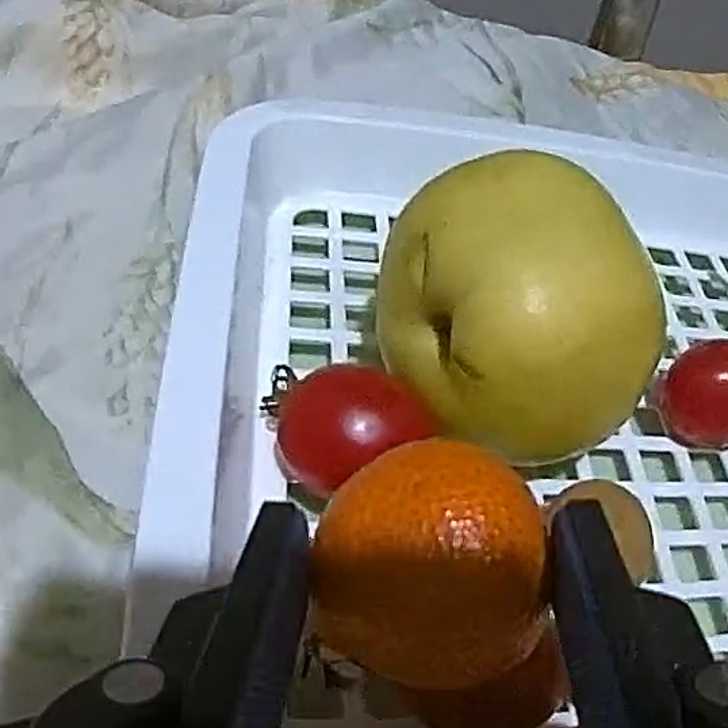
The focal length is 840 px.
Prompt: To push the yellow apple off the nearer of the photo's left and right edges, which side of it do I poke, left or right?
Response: left

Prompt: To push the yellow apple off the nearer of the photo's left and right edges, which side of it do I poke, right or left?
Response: left

